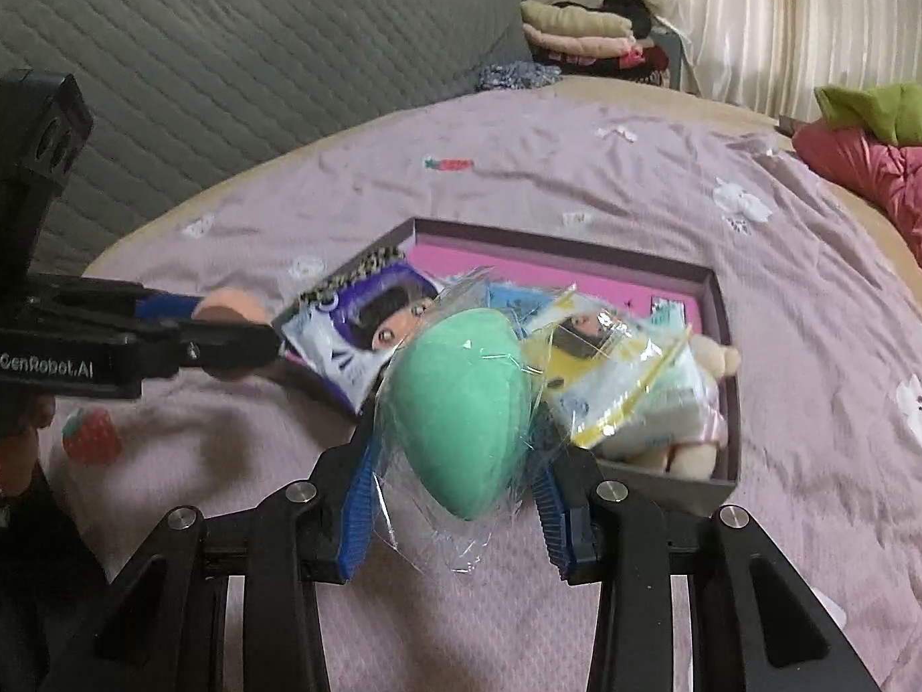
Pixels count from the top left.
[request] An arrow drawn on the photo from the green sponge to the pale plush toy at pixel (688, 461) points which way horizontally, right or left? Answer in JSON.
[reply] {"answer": "right"}
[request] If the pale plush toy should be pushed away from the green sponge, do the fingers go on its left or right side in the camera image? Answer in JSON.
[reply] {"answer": "left"}
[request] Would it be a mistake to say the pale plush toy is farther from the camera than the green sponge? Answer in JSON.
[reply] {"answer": "no"}
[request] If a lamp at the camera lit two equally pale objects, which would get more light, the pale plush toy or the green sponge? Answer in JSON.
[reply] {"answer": "the green sponge"}
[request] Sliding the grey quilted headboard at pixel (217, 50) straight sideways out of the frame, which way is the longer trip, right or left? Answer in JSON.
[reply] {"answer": "right"}
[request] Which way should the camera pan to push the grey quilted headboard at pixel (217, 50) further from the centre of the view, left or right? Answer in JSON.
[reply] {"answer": "right"}
